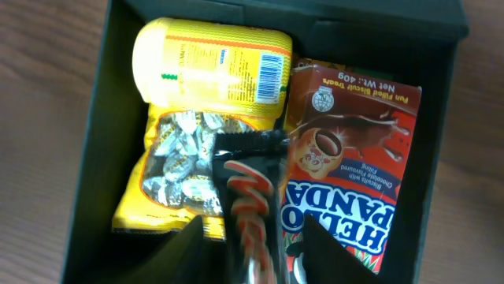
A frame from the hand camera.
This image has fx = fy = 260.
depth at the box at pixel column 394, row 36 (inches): 5.6
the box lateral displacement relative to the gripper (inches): 3.2 right
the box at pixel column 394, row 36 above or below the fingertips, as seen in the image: above
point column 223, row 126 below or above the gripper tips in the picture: above
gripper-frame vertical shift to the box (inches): 2.6 up
